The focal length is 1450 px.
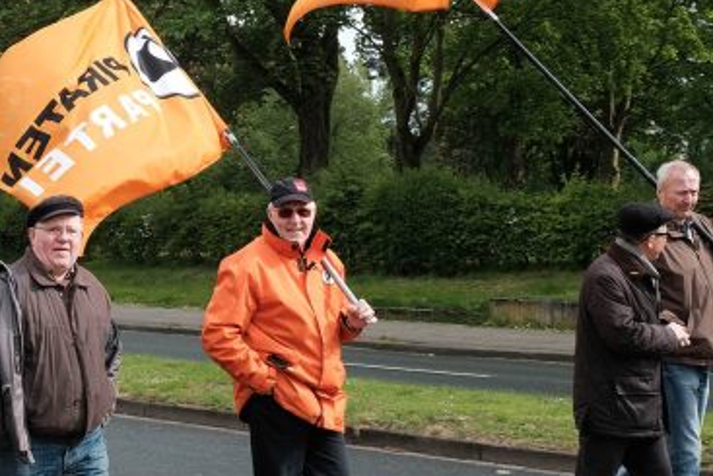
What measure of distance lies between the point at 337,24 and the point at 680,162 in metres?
25.3

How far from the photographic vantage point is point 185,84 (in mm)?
7632

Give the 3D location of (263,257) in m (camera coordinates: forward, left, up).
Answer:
(6.03, 0.39, -0.08)

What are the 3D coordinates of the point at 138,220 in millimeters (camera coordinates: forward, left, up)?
(33148, 5023, 403)

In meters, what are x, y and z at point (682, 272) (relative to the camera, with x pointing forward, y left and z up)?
(6.89, -1.50, -0.16)

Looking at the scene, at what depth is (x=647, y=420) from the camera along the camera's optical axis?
21.5ft

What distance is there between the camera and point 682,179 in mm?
7011

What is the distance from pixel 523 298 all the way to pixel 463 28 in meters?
11.6

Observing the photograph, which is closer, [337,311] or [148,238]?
[337,311]

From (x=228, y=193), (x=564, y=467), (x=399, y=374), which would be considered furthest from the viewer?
(x=228, y=193)

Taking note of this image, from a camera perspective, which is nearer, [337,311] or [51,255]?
[51,255]

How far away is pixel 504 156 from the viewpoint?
154 feet

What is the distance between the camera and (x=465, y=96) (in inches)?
1503

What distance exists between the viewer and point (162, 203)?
3258 centimetres

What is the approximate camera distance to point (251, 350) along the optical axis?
19.4 feet

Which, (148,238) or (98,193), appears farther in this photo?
(148,238)

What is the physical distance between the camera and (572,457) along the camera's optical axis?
9882 mm

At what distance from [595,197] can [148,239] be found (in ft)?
37.4

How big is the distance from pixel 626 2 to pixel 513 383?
18.3 meters

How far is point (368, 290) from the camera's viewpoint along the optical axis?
87.8 feet

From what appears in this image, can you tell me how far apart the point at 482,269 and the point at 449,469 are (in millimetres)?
17431

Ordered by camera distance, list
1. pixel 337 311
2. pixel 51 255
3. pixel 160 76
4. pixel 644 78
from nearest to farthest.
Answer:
pixel 51 255 → pixel 337 311 → pixel 160 76 → pixel 644 78

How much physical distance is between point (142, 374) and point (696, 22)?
29148mm
